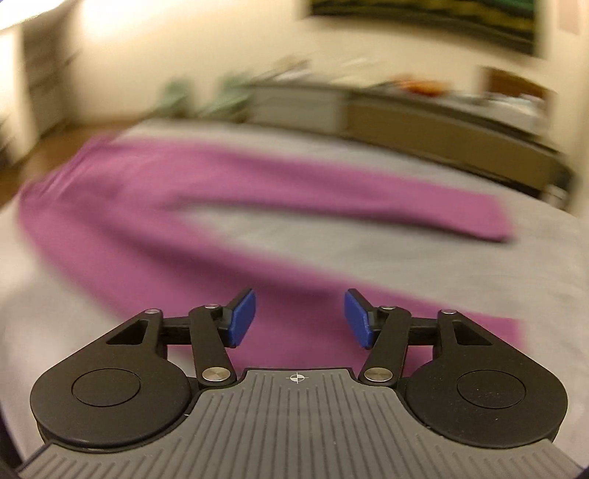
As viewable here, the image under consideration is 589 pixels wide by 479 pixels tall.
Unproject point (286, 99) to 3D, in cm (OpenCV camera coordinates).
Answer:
(-7.5, -71.2, 129.6)

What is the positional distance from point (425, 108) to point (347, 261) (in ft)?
3.52

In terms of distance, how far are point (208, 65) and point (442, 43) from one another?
1.57 metres

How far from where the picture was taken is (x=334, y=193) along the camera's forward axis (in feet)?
1.13

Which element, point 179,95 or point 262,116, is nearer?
point 262,116

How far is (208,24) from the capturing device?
1430 mm

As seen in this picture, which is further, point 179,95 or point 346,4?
point 179,95

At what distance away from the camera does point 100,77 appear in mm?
2100

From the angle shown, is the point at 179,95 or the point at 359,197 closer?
the point at 359,197

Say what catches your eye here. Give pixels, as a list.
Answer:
- trousers (155, 206)

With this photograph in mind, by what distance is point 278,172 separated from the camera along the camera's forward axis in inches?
14.96

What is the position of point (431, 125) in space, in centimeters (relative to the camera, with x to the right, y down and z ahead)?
(57.4, -48.8, 103.0)

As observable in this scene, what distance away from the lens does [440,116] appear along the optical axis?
1.00 m

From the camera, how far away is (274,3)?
1.21 m

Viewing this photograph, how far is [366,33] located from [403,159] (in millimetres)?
1222

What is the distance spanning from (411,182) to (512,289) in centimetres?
21.0

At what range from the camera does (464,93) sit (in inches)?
44.25

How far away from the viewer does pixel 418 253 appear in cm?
26.7
